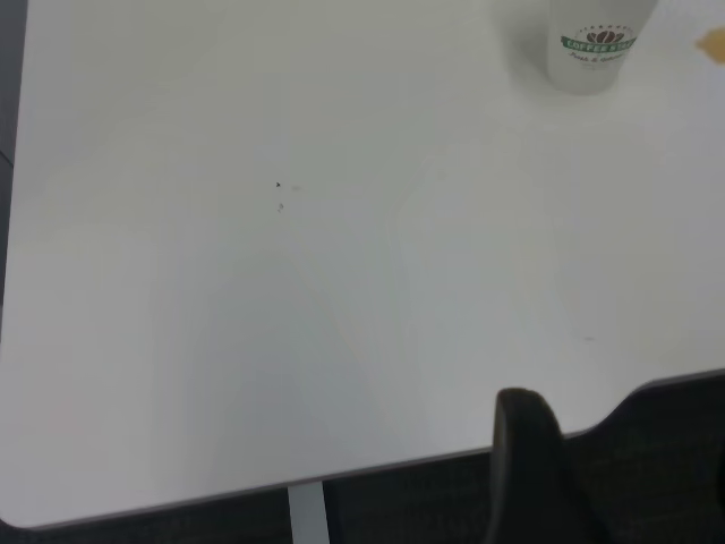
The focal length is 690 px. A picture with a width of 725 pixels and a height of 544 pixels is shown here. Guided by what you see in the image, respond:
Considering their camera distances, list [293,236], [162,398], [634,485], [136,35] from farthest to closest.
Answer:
[634,485] > [136,35] > [293,236] > [162,398]

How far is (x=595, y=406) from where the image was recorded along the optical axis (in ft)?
1.55

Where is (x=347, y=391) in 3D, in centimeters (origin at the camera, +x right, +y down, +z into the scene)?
(-1.6, 7.9, 48.9)

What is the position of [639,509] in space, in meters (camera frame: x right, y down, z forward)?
(0.502, 0.428, 1.307)

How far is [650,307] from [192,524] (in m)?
1.11

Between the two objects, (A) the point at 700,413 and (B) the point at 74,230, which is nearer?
(B) the point at 74,230

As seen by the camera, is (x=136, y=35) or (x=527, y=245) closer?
(x=527, y=245)

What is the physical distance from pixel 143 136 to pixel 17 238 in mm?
131

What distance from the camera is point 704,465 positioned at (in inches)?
52.55

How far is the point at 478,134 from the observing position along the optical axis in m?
0.58

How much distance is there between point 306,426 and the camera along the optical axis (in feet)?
1.57

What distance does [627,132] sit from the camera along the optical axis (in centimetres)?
57.0

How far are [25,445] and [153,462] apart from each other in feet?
0.30

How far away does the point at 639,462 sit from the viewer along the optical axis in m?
1.34

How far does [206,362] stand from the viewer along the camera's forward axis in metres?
0.51

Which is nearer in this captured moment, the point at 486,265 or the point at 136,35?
the point at 486,265

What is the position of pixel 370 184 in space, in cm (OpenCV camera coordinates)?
(0.1, -7.8, 56.4)

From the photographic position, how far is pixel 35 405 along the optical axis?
19.66 inches

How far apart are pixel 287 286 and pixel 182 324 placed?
8.2 centimetres

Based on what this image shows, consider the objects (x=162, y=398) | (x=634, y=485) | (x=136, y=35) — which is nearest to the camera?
(x=162, y=398)

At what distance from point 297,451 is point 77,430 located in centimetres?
15.6

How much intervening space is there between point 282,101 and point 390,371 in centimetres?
26.4

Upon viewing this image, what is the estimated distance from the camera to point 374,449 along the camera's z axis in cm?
47.0
